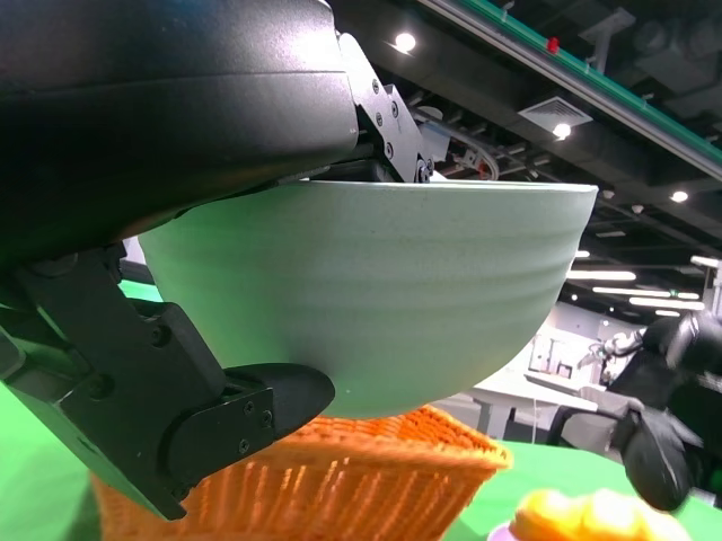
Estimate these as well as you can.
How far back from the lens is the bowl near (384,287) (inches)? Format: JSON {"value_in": 4}
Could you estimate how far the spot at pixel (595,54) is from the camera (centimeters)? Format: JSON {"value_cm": 317}
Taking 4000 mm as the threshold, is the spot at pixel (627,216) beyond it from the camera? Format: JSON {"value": true}
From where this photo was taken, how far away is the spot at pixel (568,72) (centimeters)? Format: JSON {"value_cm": 312}
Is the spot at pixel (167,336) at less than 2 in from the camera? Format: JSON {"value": false}
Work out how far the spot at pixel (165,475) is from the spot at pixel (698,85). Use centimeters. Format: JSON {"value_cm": 416}
